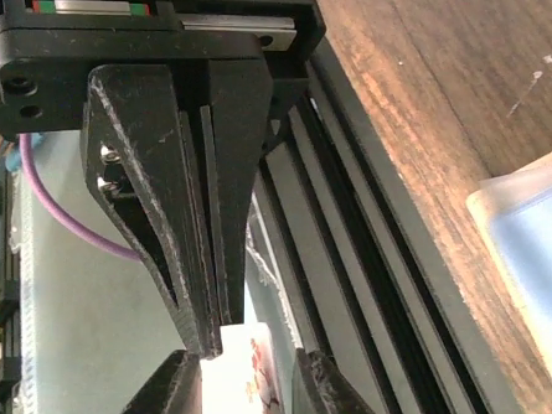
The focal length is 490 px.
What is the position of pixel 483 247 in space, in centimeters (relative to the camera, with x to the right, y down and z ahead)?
(10.1, 2.0, 24.4)

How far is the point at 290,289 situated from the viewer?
0.32 m

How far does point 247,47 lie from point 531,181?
0.522 ft

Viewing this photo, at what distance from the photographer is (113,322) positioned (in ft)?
1.52

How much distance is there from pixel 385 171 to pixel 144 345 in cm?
26.4

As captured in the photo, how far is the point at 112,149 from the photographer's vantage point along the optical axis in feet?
0.42

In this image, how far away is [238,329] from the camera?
11.9cm

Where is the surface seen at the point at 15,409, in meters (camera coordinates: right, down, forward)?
(-0.333, 0.259, 0.592)

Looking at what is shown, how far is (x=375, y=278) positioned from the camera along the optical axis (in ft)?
0.93

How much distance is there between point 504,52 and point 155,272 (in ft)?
0.70

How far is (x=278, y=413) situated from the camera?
107 mm

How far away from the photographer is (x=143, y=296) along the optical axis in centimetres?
43.6

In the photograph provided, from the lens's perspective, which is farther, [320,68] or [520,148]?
[320,68]

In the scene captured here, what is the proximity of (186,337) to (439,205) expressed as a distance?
17.6 centimetres

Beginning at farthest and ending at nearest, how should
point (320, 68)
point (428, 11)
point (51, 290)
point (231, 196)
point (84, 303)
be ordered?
point (51, 290), point (84, 303), point (320, 68), point (428, 11), point (231, 196)

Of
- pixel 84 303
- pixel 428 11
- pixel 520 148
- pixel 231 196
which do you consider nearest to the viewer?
pixel 231 196

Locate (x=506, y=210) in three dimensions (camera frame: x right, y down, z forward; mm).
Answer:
(107, 1, 233)

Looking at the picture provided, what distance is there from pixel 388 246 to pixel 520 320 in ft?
0.26

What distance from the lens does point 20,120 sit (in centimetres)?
13.8

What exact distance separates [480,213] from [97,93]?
19.4 cm

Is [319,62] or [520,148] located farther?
[319,62]

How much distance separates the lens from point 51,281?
0.59 m

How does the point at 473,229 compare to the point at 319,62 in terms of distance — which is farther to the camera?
the point at 319,62
